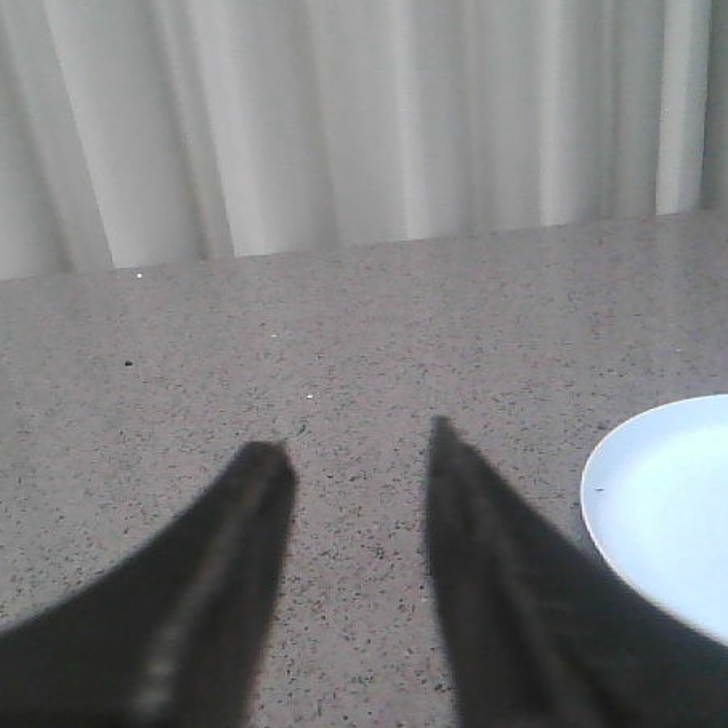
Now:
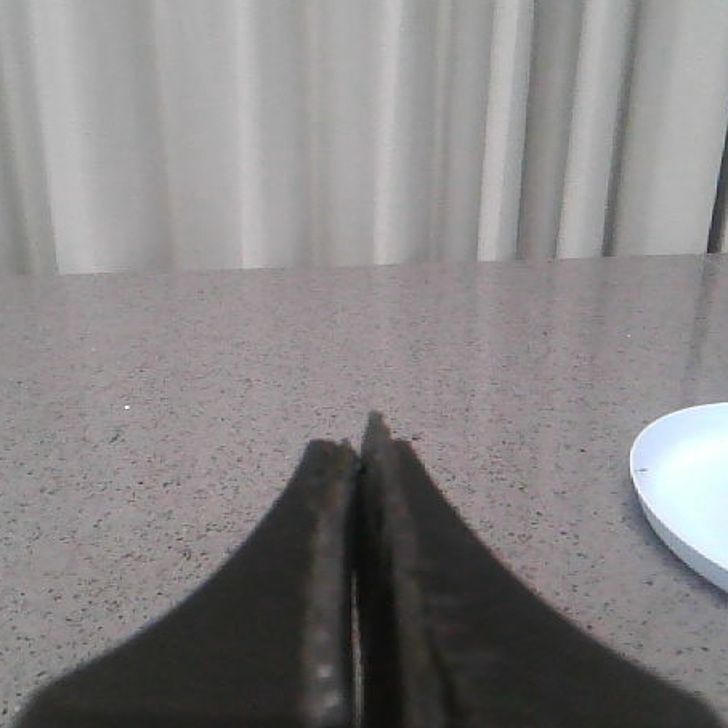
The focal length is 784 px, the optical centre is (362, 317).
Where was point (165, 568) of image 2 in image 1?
[361, 567]
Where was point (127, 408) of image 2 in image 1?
[310, 397]
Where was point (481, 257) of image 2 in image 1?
[661, 209]
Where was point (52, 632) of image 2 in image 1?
hidden
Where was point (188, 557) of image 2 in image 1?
[381, 556]
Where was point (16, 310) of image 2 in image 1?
[201, 297]
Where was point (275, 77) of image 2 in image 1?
[431, 42]
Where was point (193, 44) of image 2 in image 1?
[347, 18]
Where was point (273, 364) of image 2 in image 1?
[446, 346]
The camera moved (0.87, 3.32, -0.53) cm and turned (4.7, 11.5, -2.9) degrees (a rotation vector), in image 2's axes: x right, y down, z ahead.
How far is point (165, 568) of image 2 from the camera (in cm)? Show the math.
Match in image 1: (361, 567)
Lens distortion: small
With the camera's turn undone = (361, 567) rotated by (-4.7, -11.5, 2.9) degrees = (184, 642)
Disparity in y = 642 - 568 = 74 px
Pixels from centre = 642 - 317 = 325 px
Depth = (focal length * move down - pixels from centre * move ahead) / disparity = (784 * 3.32 - 325 * (-0.53)) / 74 = (2602.88 - (-172.25)) / 74 = 2775.13 / 74 = 37.5 cm
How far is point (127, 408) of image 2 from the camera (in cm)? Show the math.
Match in image 1: (310, 397)
Lens distortion: small
With the camera's turn undone = (310, 397) rotated by (-4.7, -11.5, 2.9) degrees = (140, 460)
Disparity in y = 460 - 408 = 52 px
Pixels from centre = 460 - 317 = 143 px
Depth = (focal length * move down - pixels from centre * move ahead) / disparity = (784 * 3.32 - 143 * (-0.53)) / 52 = (2602.88 - (-75.79)) / 52 = 2678.67 / 52 = 51.5 cm
